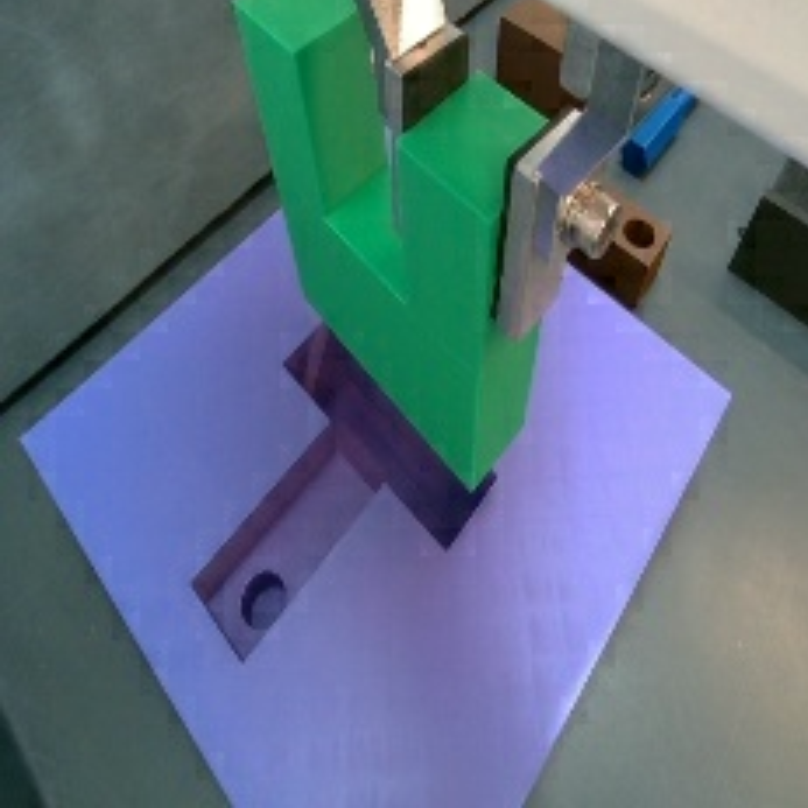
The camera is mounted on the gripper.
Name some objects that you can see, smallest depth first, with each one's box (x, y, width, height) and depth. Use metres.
- purple square board: [24, 213, 704, 595]; 0.200 m
- black block: [287, 325, 210, 224]; 0.256 m
- brown block with hole: [570, 189, 102, 119]; 0.346 m
- blue block: [623, 87, 73, 88]; 0.385 m

